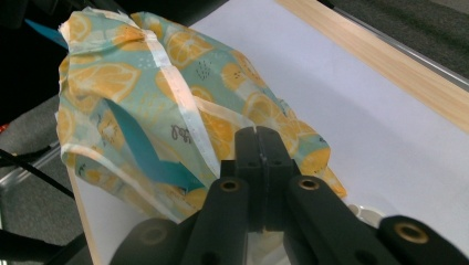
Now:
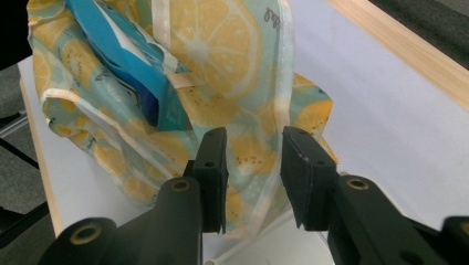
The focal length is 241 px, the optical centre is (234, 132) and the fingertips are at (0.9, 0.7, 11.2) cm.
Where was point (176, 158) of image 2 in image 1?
[196, 205]
